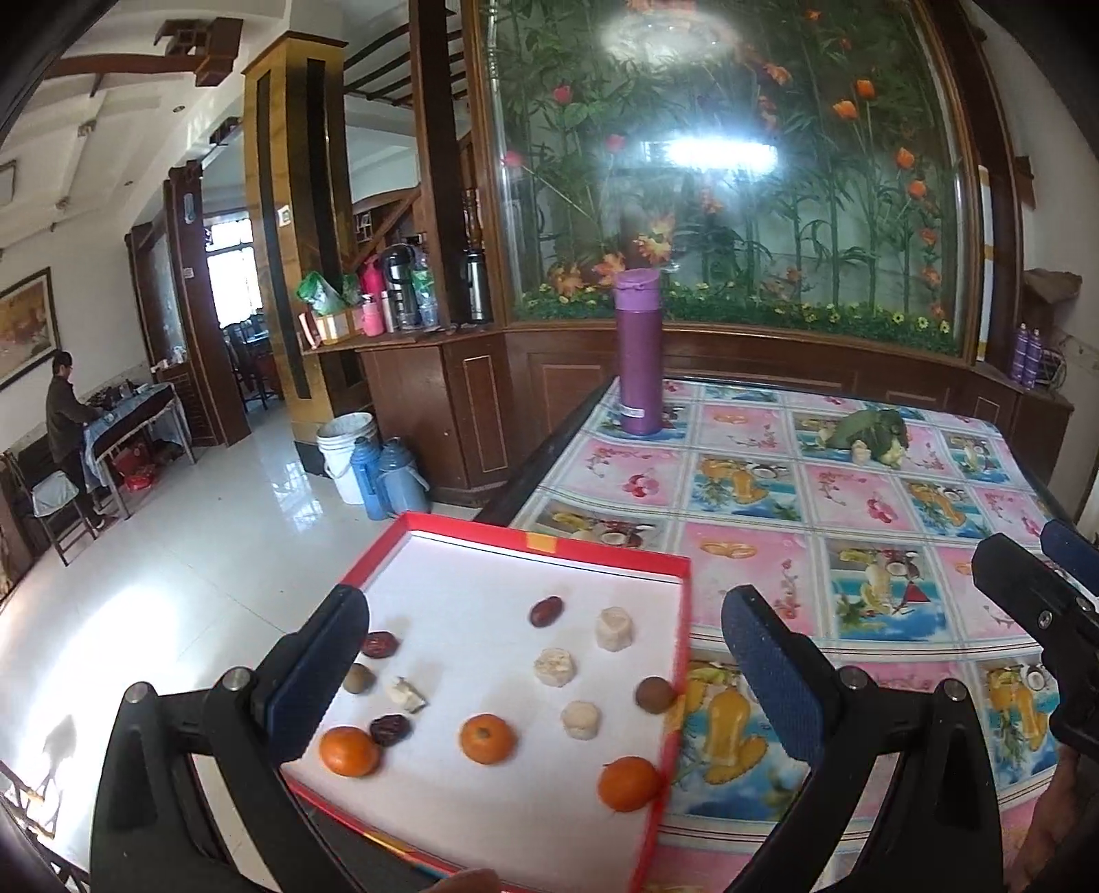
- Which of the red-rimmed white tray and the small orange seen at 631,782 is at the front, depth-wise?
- the small orange
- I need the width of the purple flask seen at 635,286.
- 5.8 cm
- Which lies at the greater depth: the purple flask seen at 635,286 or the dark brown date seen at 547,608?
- the purple flask
